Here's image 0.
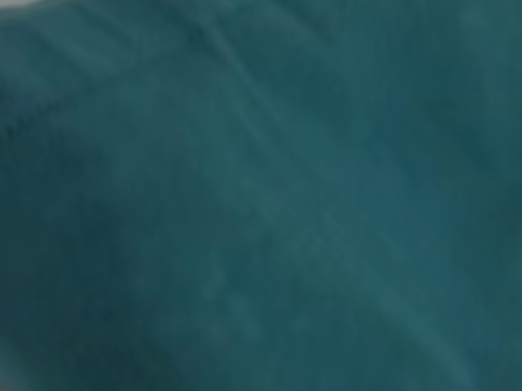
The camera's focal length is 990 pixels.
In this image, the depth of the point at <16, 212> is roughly 0.152 m.
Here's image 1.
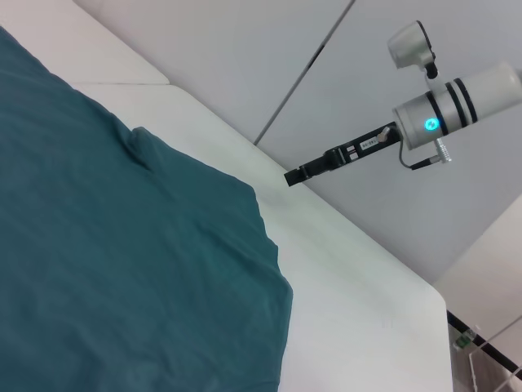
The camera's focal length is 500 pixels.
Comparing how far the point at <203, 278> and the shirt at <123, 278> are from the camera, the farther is the point at <203, 278>.
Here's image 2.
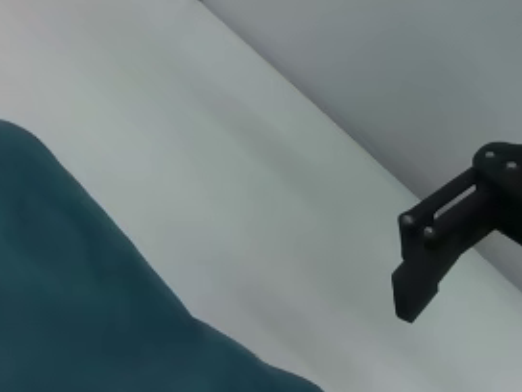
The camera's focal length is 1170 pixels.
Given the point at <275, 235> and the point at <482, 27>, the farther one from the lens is the point at <482, 27>.
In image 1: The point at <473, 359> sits 2.444 m from the camera.
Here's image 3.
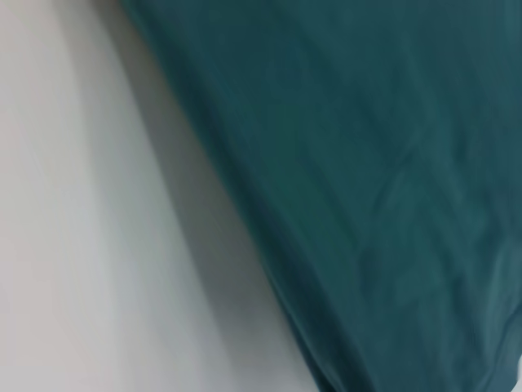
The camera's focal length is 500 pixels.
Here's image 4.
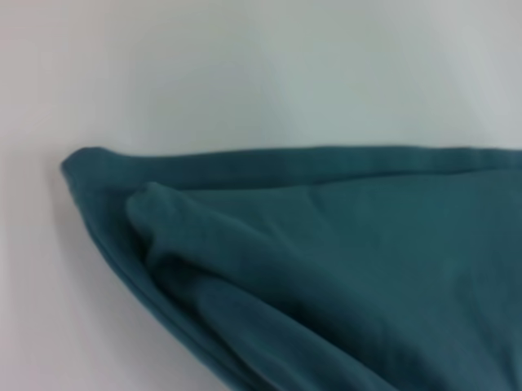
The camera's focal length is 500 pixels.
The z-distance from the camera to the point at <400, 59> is 0.409 m.
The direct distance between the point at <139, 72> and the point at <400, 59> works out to 0.226 m.
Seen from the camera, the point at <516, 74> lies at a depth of 0.498 m.
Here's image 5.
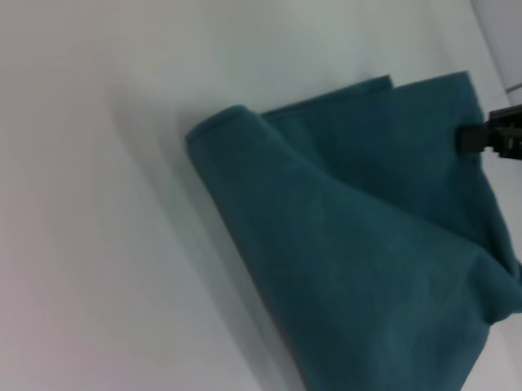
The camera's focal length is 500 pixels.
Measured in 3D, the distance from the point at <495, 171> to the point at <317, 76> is 0.342 m.
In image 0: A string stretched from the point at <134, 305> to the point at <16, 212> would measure 0.023 m.
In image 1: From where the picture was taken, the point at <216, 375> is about 0.354 m away.
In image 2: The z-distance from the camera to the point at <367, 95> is 0.829 m.
